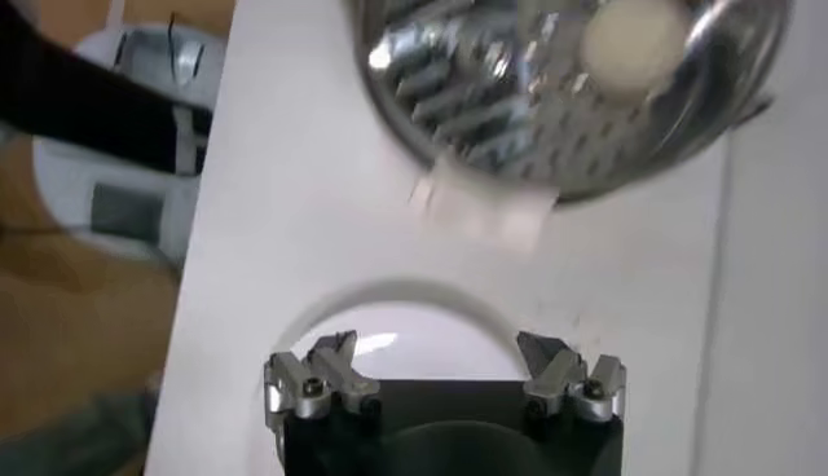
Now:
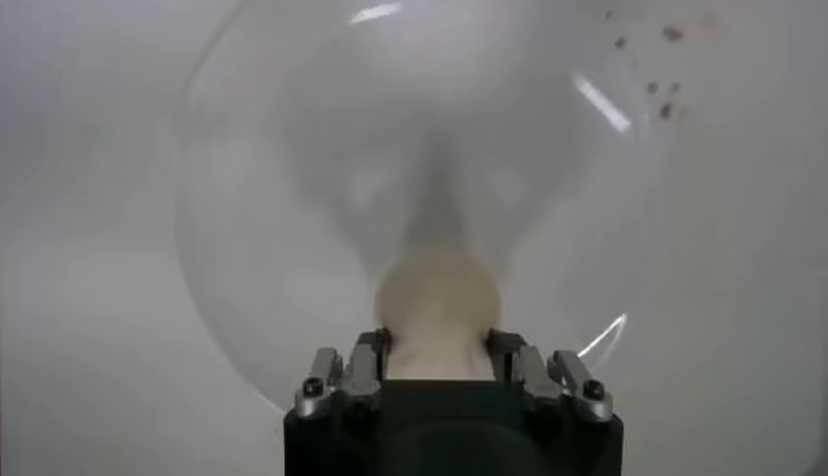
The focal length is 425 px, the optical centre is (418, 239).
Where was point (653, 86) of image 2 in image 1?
hidden
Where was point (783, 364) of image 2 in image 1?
out of view
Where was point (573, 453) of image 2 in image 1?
on the gripper
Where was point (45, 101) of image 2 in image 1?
[192, 356]
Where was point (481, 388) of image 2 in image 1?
on the gripper
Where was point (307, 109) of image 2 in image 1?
hidden
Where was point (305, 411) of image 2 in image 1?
on the gripper
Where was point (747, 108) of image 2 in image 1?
[625, 398]
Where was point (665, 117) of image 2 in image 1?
hidden
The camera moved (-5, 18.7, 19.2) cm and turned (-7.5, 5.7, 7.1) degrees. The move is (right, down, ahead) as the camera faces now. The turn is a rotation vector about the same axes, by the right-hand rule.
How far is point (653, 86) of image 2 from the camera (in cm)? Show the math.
Match in image 1: hidden, so can't triangulate
Estimated depth ≈ 30.9 cm
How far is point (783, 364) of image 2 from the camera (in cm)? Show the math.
Match in image 1: out of view, so can't triangulate
Estimated depth ≈ 33.9 cm
